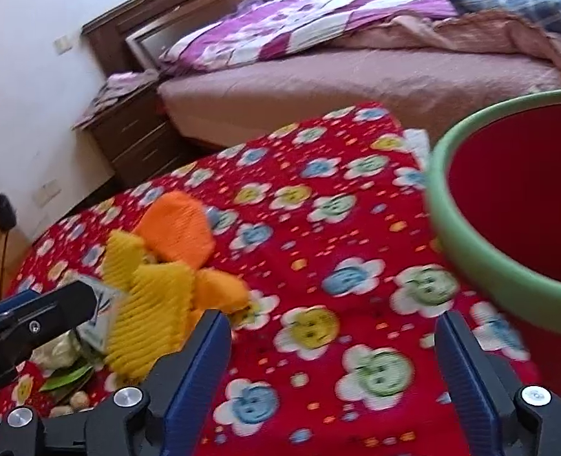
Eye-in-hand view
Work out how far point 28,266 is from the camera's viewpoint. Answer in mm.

Roughly 532 millimeters.

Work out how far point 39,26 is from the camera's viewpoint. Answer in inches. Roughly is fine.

Roughly 68 inches.

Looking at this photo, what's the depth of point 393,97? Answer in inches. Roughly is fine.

Roughly 31 inches.

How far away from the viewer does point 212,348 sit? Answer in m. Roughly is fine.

Roughly 0.11 meters.

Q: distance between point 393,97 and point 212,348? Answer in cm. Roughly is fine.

Roughly 80 centimeters.

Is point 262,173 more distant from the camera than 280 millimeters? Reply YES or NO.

YES.

